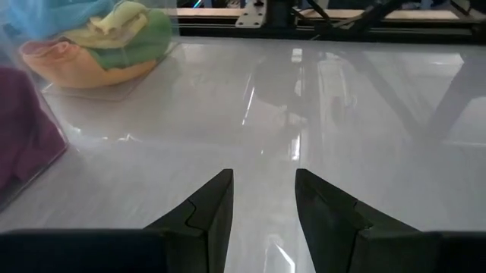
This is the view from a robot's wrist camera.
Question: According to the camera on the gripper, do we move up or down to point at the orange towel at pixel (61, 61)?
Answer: up

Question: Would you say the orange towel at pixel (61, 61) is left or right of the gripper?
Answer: left

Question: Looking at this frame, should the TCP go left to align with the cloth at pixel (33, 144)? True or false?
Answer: true

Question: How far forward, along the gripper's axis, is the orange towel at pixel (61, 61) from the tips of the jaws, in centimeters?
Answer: around 23.0 centimeters

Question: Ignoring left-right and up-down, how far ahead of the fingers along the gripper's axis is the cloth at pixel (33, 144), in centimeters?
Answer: around 12.7 centimeters

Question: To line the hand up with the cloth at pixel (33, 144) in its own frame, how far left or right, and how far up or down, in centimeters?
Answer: 22.1 centimeters to the left; 3.2 centimeters down

